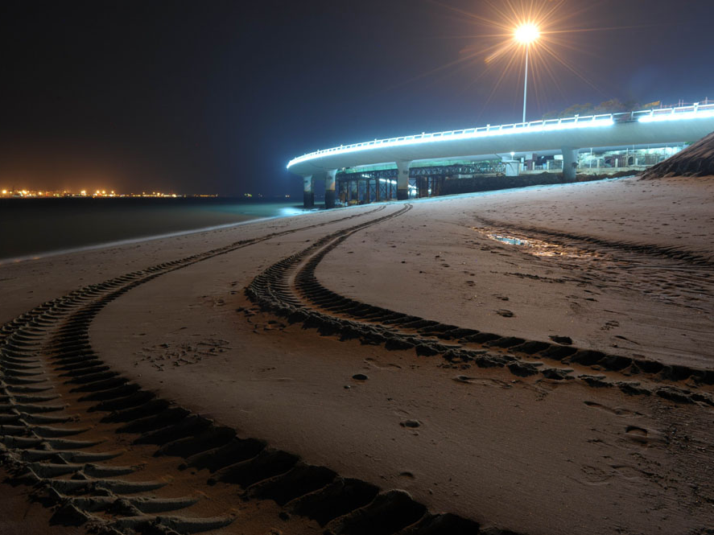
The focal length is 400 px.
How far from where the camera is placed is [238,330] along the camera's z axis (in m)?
4.44

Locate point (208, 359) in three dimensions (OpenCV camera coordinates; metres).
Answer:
(-1.38, 0.85, 3.64)

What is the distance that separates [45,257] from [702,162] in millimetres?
24846

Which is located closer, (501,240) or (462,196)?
(501,240)

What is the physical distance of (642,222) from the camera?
34.8 ft

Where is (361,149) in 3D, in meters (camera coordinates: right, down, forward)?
(0.57, -15.76, 53.08)

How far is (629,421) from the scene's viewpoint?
254 centimetres

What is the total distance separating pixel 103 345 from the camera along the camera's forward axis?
13.4 feet

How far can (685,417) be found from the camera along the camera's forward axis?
2.59 m

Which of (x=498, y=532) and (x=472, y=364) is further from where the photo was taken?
(x=472, y=364)

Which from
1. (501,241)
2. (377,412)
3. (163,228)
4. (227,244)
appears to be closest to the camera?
(377,412)

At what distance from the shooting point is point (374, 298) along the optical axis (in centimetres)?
524

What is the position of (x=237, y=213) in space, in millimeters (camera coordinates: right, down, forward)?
(-14407, -6457, 47001)

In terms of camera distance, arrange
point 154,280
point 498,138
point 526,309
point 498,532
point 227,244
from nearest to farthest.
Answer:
1. point 498,532
2. point 526,309
3. point 154,280
4. point 227,244
5. point 498,138

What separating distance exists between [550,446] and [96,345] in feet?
13.9

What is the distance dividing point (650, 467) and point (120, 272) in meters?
9.53

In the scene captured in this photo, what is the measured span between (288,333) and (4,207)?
93.9 metres

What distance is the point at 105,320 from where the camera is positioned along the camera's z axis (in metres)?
5.02

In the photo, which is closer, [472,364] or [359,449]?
[359,449]

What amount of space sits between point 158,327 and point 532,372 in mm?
4061

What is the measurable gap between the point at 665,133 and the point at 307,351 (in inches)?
1724

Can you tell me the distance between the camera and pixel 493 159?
5639 centimetres

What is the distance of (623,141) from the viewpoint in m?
38.1
